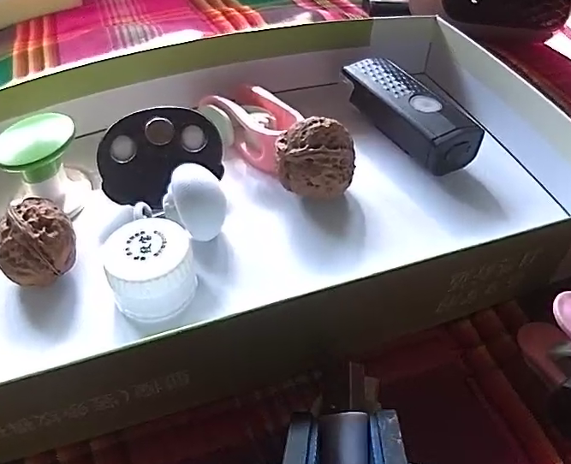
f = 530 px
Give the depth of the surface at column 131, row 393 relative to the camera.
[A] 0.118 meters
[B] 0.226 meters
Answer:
[A]
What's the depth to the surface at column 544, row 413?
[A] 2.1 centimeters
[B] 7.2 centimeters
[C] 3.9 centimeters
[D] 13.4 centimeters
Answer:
[D]
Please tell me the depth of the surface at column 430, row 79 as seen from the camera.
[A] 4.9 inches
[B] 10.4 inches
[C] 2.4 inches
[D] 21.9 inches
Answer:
[B]
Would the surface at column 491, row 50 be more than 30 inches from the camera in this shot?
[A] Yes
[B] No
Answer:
[B]
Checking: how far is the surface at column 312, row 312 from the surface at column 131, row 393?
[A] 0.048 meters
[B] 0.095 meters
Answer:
[A]
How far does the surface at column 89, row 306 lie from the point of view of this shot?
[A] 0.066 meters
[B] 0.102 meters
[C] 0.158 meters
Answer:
[C]
